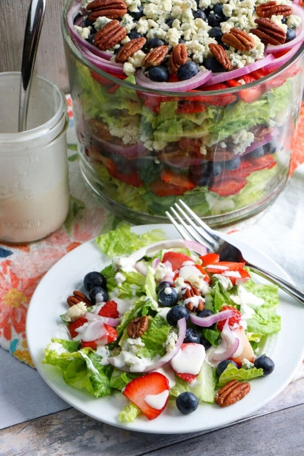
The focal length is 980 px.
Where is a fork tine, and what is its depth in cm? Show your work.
Pixel: (196, 230)
Opposite edges: (174, 204), (214, 249)
Size in pixels = √((214 - 174)² + (249 - 204)²) = 60 px
Physical size ≈ 5.4 cm
Distance = focal length · physical size / size in pixels = 980 · 5.4 / 60 = 88.2 cm
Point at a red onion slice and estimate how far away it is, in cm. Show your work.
Pixel: (166, 356)
Opposite edges: (123, 371), (185, 334)
Size in pixels = √((185 - 123)² + (371 - 334)²) = 72 px
Physical size ≈ 5.6 cm
Distance = focal length · physical size / size in pixels = 980 · 5.6 / 72 = 76.2 cm
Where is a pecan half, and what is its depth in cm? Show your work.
Pixel: (269, 32)
Opposite edges: (254, 21), (284, 41)
Size in pixels = √((284 - 254)² + (41 - 21)²) = 36 px
Physical size ≈ 3.1 cm
Distance = focal length · physical size / size in pixels = 980 · 3.1 / 36 = 84.4 cm
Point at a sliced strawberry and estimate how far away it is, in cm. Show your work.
Pixel: (147, 392)
Opposite edges: (139, 407), (160, 373)
Size in pixels = √((160 - 139)² + (407 - 373)²) = 40 px
Physical size ≈ 3.1 cm
Distance = focal length · physical size / size in pixels = 980 · 3.1 / 40 = 76.0 cm
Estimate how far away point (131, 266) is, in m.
0.841
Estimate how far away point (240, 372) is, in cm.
75.8
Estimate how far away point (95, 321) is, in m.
0.786
